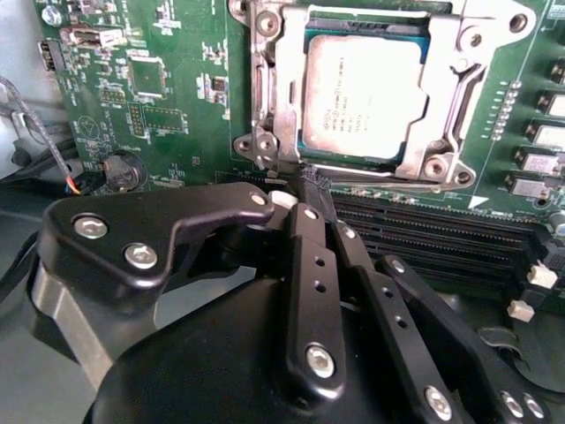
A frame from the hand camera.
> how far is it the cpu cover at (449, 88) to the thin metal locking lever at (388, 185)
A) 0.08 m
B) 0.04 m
B)
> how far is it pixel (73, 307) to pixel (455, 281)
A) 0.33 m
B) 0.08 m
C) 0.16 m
C)
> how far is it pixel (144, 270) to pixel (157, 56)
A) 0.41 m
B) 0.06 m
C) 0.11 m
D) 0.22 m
C)
